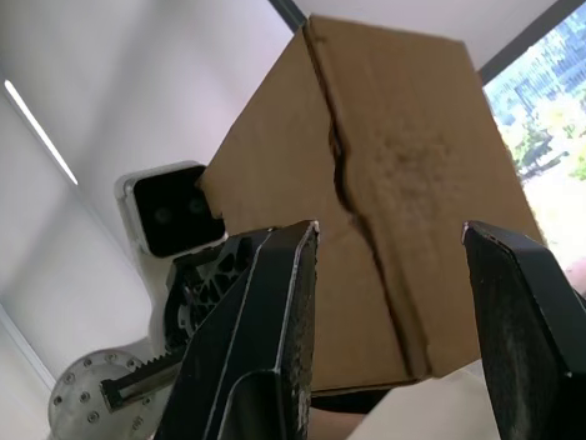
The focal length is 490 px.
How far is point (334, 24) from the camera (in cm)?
12.5
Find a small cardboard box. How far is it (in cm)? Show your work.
Location: (366, 135)
Opposite edges: (293, 39), (458, 368)
Apparent span = √((458 - 293)² + (368 - 39)²) = 368 px
Real span ≈ 8.9 cm
Distance from the camera = focal length × real span / apparent span = 490 × 8.9 / 368 = 11.9 cm
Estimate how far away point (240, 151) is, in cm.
19.0
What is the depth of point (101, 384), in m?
0.227
